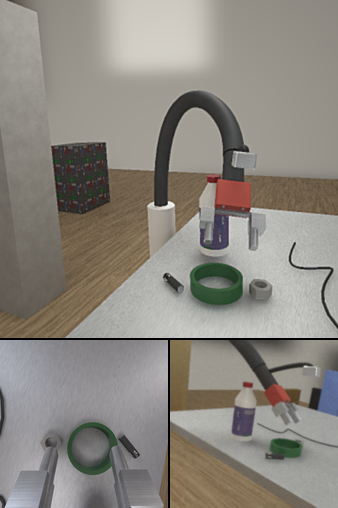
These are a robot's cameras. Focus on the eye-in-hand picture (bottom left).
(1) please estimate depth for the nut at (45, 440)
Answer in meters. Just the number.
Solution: 0.188
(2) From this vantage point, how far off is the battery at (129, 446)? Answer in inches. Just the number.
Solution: 8.3
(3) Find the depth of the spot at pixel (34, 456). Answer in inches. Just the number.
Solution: 7.8
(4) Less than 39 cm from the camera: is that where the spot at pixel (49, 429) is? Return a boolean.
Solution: True
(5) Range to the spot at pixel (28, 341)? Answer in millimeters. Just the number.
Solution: 222
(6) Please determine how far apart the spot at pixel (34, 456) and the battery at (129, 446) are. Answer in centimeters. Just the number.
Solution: 18.0
